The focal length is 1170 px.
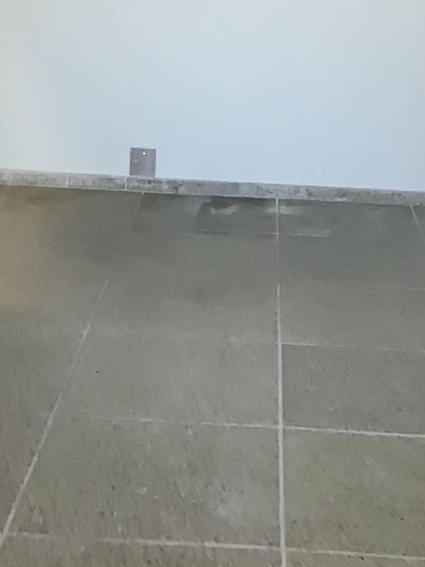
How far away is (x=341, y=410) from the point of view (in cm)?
363

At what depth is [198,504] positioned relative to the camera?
305 cm

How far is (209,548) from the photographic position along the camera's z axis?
2853 mm

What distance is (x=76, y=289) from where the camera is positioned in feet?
14.9

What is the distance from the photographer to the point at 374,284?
15.6 ft

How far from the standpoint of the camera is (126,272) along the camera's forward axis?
4.74m

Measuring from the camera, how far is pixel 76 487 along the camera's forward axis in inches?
122
